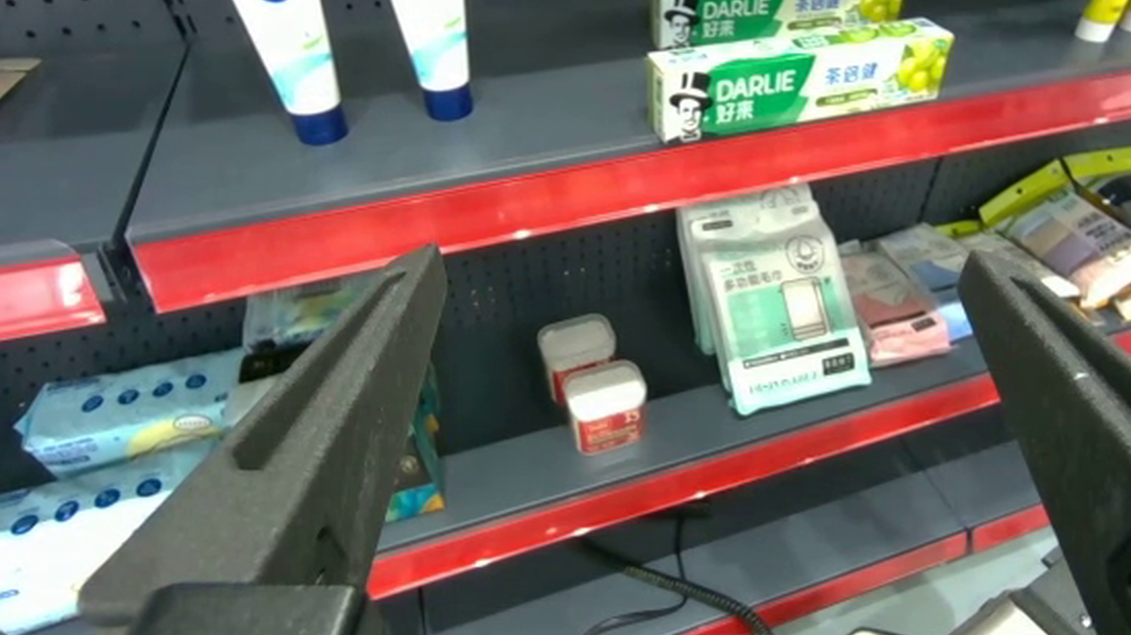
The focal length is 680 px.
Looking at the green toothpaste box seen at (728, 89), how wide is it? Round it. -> 6 cm
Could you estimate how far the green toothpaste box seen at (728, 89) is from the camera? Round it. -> 45 cm
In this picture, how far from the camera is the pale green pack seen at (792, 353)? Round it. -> 82 cm
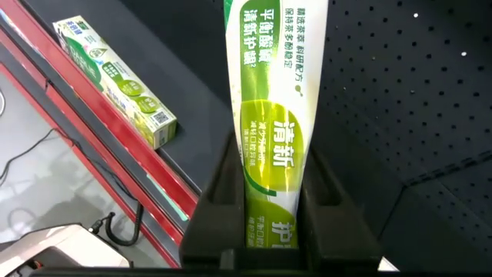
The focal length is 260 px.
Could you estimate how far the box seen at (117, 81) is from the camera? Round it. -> 33 cm
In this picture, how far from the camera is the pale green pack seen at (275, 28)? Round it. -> 7 cm
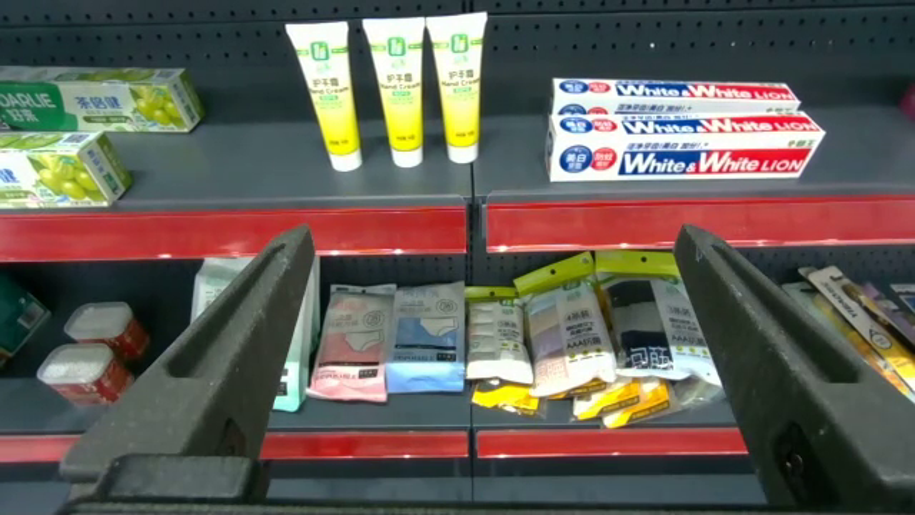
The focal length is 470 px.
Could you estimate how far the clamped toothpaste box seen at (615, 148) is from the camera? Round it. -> 37 cm
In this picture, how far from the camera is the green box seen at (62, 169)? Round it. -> 37 cm
